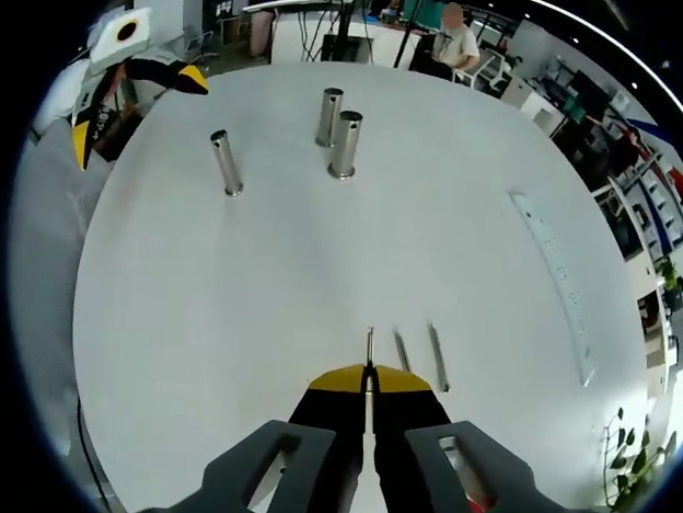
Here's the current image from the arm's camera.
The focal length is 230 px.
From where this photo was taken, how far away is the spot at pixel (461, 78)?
The depth is 147 cm.
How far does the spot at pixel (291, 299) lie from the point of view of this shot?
About 16 cm.
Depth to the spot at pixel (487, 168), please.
The depth is 27 cm.
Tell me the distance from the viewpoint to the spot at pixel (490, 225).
Close to 22 cm.
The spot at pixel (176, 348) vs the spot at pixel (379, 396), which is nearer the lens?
the spot at pixel (379, 396)
